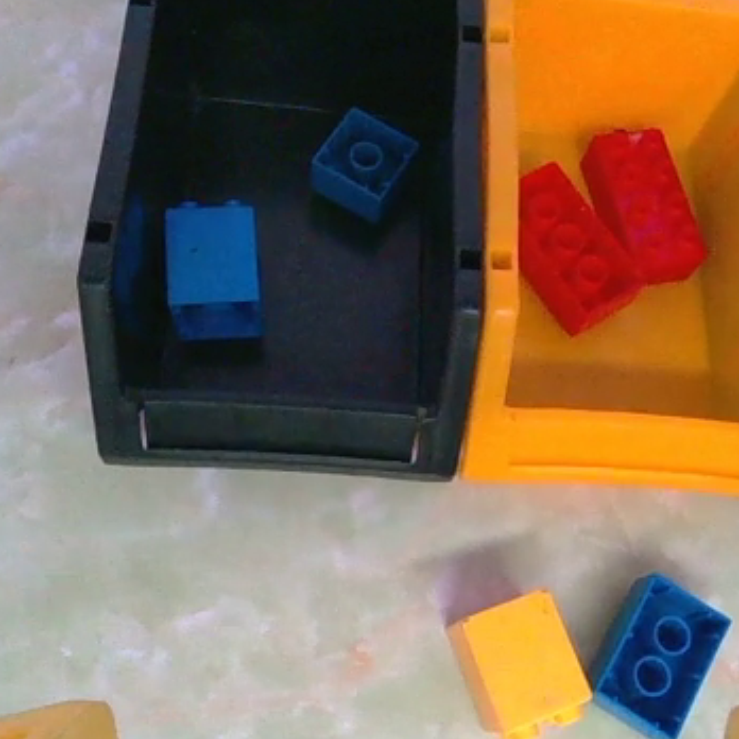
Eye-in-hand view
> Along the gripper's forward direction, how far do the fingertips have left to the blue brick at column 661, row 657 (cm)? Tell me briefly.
14.9 centimetres.
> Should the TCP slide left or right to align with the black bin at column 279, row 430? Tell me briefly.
Left, that's it.
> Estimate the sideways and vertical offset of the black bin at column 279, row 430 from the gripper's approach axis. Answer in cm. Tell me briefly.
Go 4.8 centimetres to the left and 6.2 centimetres down.
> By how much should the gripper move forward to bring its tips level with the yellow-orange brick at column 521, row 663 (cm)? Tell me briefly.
I'd say 13.1 centimetres.
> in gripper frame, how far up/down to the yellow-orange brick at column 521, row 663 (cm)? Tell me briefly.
Go 12.4 centimetres down.
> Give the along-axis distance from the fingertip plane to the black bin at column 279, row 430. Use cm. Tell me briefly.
Looks like 17.2 centimetres.
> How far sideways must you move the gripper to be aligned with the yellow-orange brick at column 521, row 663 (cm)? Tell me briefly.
3.2 centimetres to the right, approximately.
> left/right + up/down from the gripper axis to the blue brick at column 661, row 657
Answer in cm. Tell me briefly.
Move 8.4 centimetres to the right and 13.8 centimetres down.
